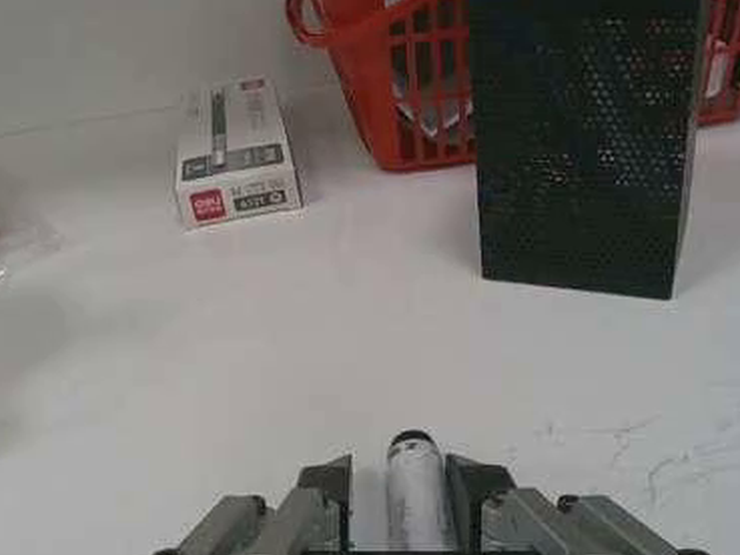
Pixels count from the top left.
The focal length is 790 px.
(1) Tell me how far into the scene the small box at pixel (x=235, y=153) sits, measured from the camera.
Solution: 0.391 m.
(2) Find the distance between the spot at pixel (x=398, y=379) and the camera.
Solution: 0.266 m.
(3) From the camera, how far is the spot at pixel (x=568, y=193)?
Solution: 0.275 m.
(4) Depth ordering question: the slim silvery pen at pixel (x=412, y=489) in front of the spot at pixel (x=696, y=377) relative to the camera? Write 1 for yes and 0 for no.
Solution: 1
(5) Please tell me the depth of the spot at pixel (x=173, y=325) as seen from the camera.
Solution: 0.310 m.
(6) Range to the spot at pixel (x=464, y=155)?
Solution: 0.392 m.
(7) Tell me the distance from the viewpoint to the spot at pixel (x=139, y=27).
Solution: 0.504 m.
